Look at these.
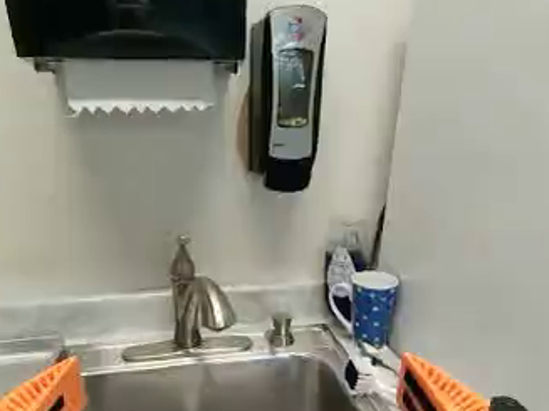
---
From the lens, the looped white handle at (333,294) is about 852 mm away.
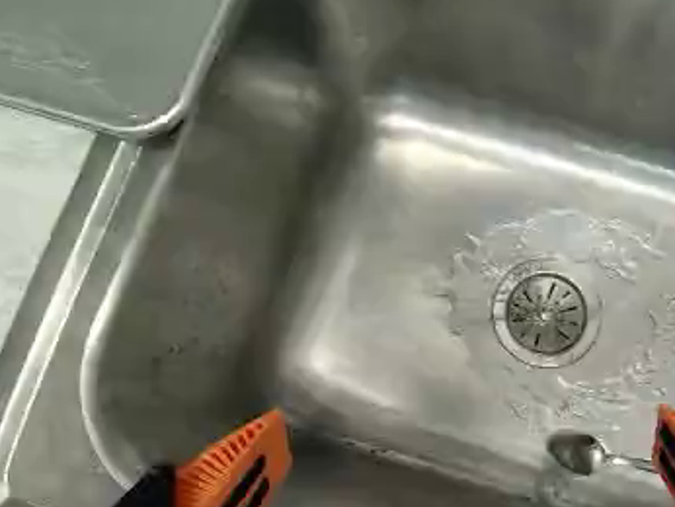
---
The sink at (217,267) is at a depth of 370 mm.
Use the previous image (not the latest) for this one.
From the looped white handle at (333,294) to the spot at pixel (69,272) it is 554 mm.
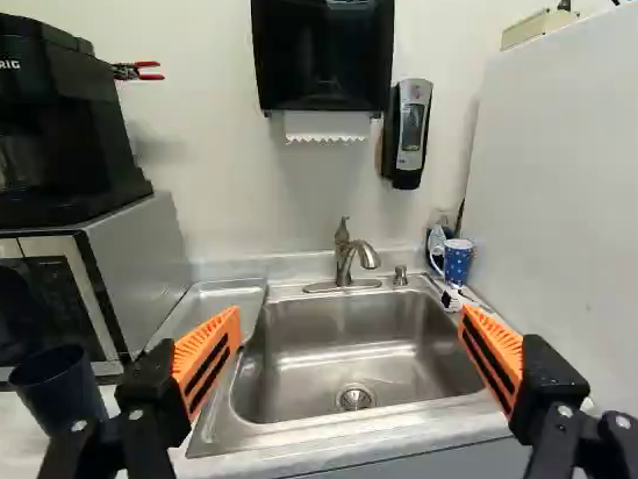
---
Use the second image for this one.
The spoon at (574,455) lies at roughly 394 mm from the camera.
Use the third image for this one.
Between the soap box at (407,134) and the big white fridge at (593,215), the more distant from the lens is the soap box.
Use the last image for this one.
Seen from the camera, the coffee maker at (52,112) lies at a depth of 562 mm.
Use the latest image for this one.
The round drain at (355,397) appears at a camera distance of 759 mm.
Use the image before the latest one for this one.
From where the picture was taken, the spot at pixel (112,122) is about 299 mm away.
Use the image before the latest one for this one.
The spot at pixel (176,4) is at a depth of 341 mm.
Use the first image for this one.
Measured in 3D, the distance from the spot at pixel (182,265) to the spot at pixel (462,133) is 499 mm.
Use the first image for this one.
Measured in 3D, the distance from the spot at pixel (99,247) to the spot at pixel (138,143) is 222 mm.
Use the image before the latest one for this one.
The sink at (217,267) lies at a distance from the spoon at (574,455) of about 358 mm.
